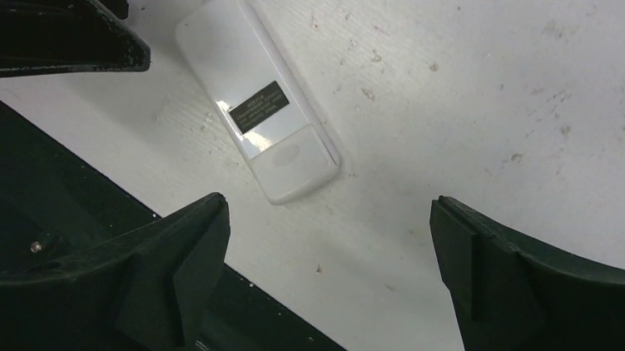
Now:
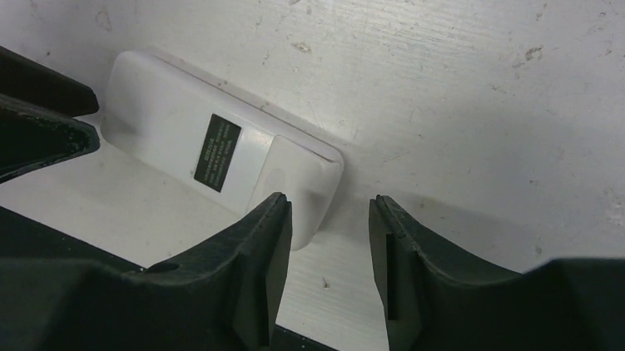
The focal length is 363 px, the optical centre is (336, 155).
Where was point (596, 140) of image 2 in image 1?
[534, 223]
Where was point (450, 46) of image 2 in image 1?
[468, 133]
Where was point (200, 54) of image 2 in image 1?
[285, 66]
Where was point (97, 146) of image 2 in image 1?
moved
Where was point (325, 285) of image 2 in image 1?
[318, 269]
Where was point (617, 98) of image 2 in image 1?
[553, 202]
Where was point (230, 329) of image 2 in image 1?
on the gripper
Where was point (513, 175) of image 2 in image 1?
hidden
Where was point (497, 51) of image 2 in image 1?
[495, 147]
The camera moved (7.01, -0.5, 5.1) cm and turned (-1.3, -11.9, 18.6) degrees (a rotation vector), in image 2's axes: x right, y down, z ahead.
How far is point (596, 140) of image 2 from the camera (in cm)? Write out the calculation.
In image 1: (534, 223)
Lens distortion: small
Corrected for the turn = (534, 223) rotated by (1.3, 11.9, -18.6) degrees = (657, 134)
Disparity in x = 657 - 596 = 61 px
Pixels from centre = 657 - 336 = 321 px
Depth = (focal length · move right - pixels from centre · move ahead) / disparity = (363 · 7.01 - 321 · 5.1) / 61 = (2544.63 - 1637.1) / 61 = 907.53 / 61 = 14.9 cm
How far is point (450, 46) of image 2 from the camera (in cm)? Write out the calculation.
In image 1: (468, 133)
Lens distortion: small
Corrected for the turn = (468, 133) rotated by (1.3, 11.9, -18.6) degrees = (543, 64)
Disparity in x = 543 - 450 = 93 px
Pixels from centre = 543 - 336 = 207 px
Depth = (focal length · move right - pixels from centre · move ahead) / disparity = (363 · 7.01 - 207 · 5.1) / 93 = (2544.63 - 1055.7) / 93 = 1488.93 / 93 = 16.0 cm
